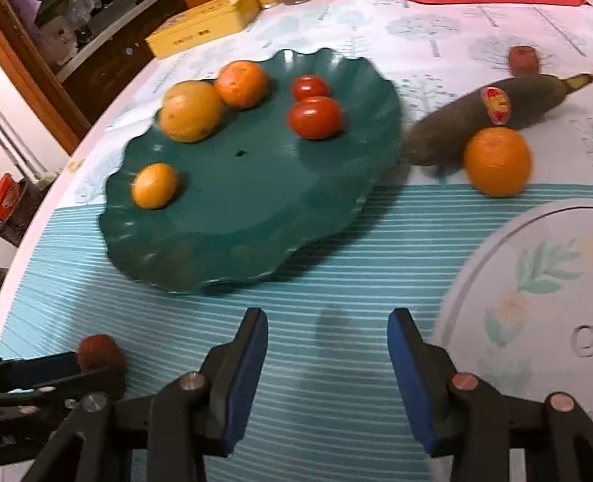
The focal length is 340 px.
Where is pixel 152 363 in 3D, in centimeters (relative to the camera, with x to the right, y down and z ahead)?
(-8.7, 7.3, 18.0)

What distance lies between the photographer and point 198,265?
0.185m

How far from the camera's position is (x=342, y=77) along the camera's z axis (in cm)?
25.2

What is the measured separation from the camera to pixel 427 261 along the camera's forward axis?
0.537ft

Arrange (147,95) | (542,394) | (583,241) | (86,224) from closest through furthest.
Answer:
(542,394) < (583,241) < (86,224) < (147,95)

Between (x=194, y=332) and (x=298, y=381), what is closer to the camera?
(x=298, y=381)

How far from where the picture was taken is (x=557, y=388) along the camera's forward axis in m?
0.107

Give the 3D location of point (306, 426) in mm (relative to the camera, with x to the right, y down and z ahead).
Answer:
(3, 84, 138)

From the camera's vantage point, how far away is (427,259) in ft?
0.539

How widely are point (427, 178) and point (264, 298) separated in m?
0.118

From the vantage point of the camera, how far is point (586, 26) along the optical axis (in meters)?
0.239

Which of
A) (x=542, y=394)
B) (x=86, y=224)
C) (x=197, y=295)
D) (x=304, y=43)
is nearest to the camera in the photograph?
(x=542, y=394)

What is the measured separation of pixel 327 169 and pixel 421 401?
0.542 ft

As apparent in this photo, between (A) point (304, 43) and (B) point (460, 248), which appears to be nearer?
(B) point (460, 248)

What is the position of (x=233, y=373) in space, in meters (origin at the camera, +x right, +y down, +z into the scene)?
(-0.017, 0.035, 0.085)

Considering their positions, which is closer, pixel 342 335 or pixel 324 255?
pixel 342 335

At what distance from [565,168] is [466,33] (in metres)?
0.210

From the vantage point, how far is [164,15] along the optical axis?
1.407m

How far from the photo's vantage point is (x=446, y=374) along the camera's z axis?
7.5 centimetres

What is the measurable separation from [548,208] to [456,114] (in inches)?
3.01

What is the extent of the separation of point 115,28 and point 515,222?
163.6 cm

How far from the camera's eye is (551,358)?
0.115m

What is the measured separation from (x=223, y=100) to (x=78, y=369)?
0.241 m
